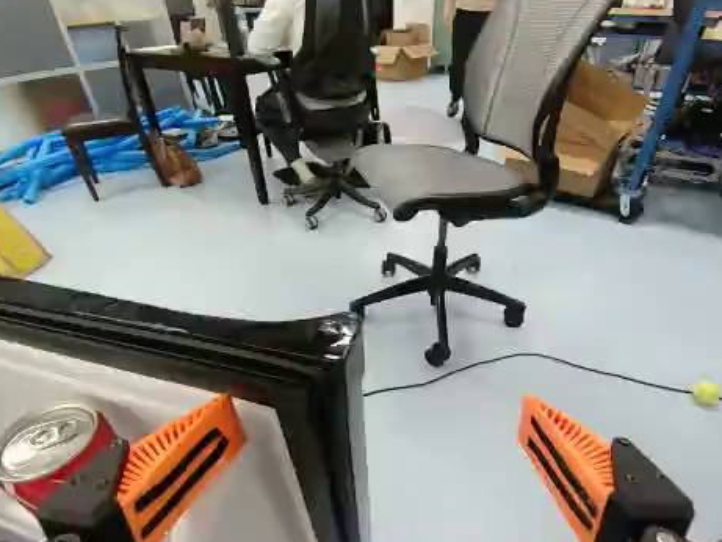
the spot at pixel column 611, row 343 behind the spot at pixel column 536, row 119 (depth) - 0.25 metres
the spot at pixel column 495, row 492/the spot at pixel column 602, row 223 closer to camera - the spot at pixel column 495, row 492
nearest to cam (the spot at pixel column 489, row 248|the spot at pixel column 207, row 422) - the spot at pixel column 207, row 422
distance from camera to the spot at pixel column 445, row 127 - 3.73 metres
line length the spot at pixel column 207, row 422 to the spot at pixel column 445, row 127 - 3.93 metres
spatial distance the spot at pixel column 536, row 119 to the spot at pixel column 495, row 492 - 0.93 metres
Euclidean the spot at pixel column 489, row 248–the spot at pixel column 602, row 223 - 0.69 metres
